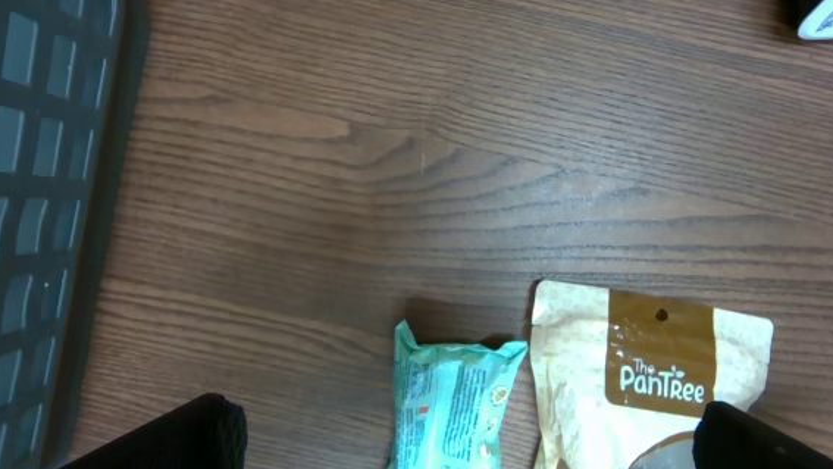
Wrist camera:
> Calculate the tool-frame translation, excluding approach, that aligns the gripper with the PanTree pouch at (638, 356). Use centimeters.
10.0 centimeters to the right; 10.1 centimeters down.
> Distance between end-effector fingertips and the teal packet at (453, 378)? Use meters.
0.175 meters.
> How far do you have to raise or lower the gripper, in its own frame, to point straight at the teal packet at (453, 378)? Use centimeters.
10.8 centimeters down.
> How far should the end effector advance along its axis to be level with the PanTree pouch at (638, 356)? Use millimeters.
150 millimeters.
